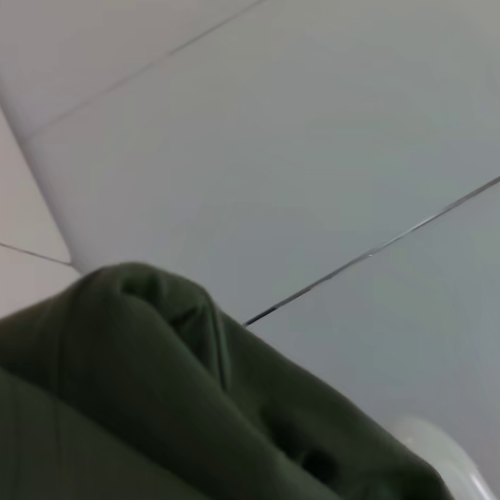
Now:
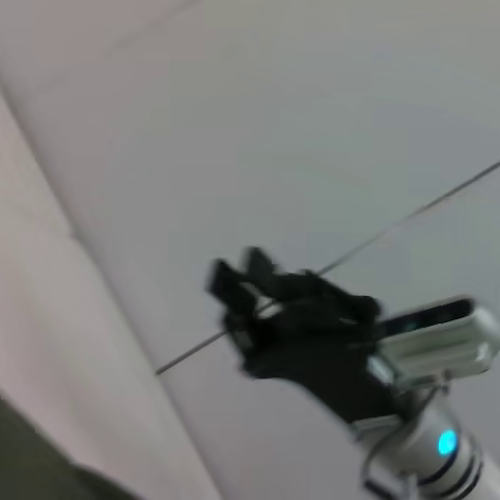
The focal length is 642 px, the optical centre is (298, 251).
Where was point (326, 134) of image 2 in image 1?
[293, 185]
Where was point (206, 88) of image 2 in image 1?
[191, 139]
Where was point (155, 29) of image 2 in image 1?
[147, 84]
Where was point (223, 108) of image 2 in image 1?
[205, 158]
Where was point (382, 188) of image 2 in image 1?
[340, 235]
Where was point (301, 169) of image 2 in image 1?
[271, 216]
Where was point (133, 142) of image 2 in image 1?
[126, 186]
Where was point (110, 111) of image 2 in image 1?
[107, 157]
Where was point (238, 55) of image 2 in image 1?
[219, 111]
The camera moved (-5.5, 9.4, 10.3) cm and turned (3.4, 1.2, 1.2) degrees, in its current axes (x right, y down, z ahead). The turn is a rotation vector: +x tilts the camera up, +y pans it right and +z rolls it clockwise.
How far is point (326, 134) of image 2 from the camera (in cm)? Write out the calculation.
In image 1: (293, 185)
Lens distortion: small
Without the rotation = (293, 185) rotated by (-3.4, -1.2, -1.2) degrees = (279, 224)
Disparity in y = 224 - 134 = 90 px
Pixels from centre = 224 - 251 = -27 px
Depth = (focal length · move down - pixels from centre · move ahead) / disparity = (642 · 9.4 - (-27) · 10.3) / 90 = (6034.8 - (-278.1)) / 90 = 6312.9 / 90 = 70.1 cm
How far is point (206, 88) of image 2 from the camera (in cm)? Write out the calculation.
In image 1: (191, 139)
Lens distortion: small
Without the rotation = (191, 139) rotated by (-3.4, -1.2, -1.2) degrees = (176, 180)
Disparity in y = 180 - 88 = 92 px
Pixels from centre = 180 - 251 = -71 px
Depth = (focal length · move down - pixels from centre · move ahead) / disparity = (642 · 9.4 - (-71) · 10.3) / 92 = (6034.8 - (-731.3)) / 92 = 6766.1 / 92 = 73.5 cm
